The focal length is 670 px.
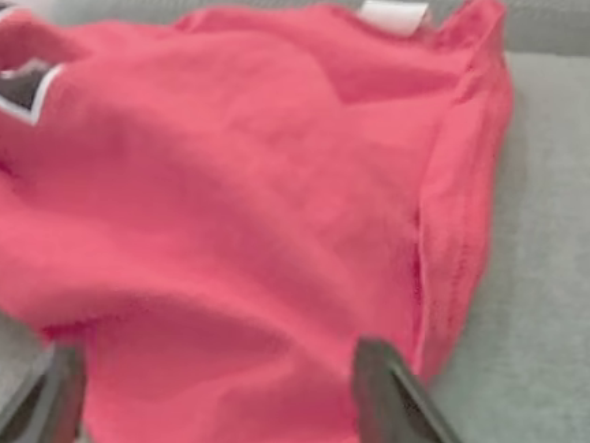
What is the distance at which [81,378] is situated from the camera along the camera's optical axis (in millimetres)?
98

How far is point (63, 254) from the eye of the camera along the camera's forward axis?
6.53 inches

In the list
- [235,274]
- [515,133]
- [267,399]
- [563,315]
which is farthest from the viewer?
[515,133]

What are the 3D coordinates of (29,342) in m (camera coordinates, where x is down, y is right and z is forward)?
(0.032, -0.070, 0.169)

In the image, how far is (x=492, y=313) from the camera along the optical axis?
187 millimetres

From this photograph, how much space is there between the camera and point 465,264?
177 mm

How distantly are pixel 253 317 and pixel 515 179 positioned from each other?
12.6cm

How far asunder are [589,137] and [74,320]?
0.677 ft

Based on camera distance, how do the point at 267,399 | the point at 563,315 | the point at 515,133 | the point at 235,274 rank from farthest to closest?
the point at 515,133 > the point at 563,315 > the point at 235,274 > the point at 267,399

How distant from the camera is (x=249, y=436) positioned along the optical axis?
0.471ft

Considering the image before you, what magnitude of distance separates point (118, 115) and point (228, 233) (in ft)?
0.143

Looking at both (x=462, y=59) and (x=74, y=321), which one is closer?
(x=74, y=321)

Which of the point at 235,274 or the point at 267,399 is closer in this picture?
the point at 267,399

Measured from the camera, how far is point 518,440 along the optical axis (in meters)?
0.156

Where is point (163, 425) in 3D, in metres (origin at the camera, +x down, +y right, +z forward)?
(0.046, -0.030, 0.147)

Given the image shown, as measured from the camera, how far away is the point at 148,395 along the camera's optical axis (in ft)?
0.502

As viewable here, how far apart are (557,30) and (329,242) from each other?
1.378 ft

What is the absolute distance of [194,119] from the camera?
0.590 feet

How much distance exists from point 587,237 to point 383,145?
68mm

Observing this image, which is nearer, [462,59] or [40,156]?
[40,156]

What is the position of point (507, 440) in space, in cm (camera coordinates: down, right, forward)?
(5.0, 4.8, 15.5)

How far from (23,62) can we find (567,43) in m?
0.418

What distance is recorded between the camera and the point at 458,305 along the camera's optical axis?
0.552 ft
